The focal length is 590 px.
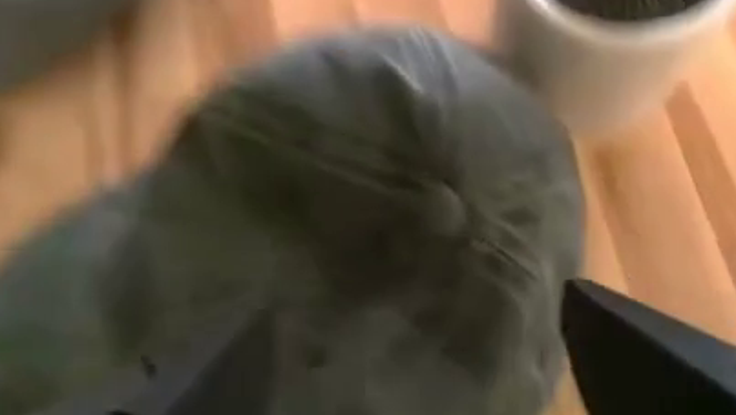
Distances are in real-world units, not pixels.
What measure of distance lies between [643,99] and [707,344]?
20.1 centimetres

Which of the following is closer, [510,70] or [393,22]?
[510,70]

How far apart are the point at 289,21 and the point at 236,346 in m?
0.263

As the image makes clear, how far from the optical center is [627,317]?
0.086 metres

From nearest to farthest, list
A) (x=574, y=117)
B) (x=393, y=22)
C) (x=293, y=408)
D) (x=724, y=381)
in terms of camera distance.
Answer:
(x=724, y=381) < (x=293, y=408) < (x=574, y=117) < (x=393, y=22)

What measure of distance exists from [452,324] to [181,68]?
209mm

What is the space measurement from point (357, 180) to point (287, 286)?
1.61 inches

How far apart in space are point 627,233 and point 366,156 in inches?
5.59

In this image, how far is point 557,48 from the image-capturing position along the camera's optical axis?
8.83 inches

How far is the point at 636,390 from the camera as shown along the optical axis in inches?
3.22

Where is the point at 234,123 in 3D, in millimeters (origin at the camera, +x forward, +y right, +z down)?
(197, -44, -28)

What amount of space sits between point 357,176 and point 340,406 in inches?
2.75

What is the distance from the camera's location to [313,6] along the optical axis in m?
0.315

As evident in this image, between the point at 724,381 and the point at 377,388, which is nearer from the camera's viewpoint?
the point at 724,381

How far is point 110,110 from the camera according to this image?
1.002ft

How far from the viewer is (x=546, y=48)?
0.228 metres

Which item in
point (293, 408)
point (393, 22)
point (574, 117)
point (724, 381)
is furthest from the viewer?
point (393, 22)

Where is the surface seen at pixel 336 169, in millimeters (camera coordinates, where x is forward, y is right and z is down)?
(186, -10, -12)

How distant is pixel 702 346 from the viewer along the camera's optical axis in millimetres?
76

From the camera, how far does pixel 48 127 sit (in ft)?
1.002

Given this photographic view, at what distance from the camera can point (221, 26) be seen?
1.037ft

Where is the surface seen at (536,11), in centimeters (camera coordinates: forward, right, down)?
(21.7, 6.2, -7.3)

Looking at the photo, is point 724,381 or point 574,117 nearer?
point 724,381
